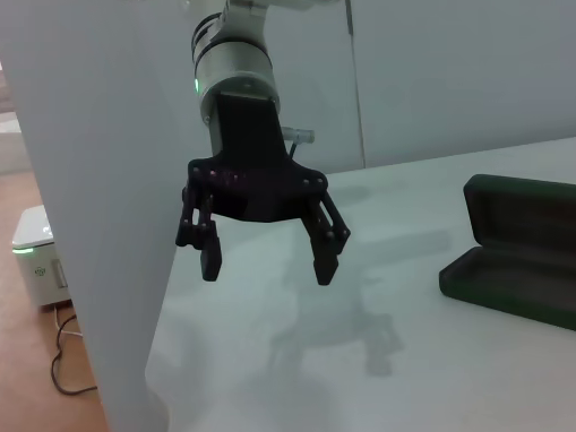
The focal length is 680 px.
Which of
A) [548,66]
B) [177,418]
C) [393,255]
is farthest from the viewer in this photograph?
[548,66]

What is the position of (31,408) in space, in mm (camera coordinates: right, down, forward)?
(-620, 467, 1701)

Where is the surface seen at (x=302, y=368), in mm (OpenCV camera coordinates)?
(10, 102, 459)

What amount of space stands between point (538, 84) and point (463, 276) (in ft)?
1.36

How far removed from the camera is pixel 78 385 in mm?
1769

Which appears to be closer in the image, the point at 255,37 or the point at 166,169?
the point at 255,37

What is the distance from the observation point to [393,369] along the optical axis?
1.469ft

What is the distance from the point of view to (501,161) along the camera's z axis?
0.79 meters

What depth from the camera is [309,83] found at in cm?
78.1

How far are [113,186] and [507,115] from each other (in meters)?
0.48

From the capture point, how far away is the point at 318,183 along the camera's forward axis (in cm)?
42.1

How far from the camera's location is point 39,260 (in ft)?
6.81

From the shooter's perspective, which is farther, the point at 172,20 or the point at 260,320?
the point at 172,20

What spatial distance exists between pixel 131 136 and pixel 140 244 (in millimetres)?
135

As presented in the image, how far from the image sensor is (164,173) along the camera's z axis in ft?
2.62

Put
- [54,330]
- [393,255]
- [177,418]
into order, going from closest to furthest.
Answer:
[177,418] < [393,255] < [54,330]

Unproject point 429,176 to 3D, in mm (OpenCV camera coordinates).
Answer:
(158, -44, 760)

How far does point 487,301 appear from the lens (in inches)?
19.82

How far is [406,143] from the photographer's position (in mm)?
831

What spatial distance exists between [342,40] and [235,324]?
0.39m

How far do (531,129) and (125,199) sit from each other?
508 mm

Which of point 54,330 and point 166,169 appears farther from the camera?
point 54,330

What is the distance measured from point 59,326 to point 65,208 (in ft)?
4.39
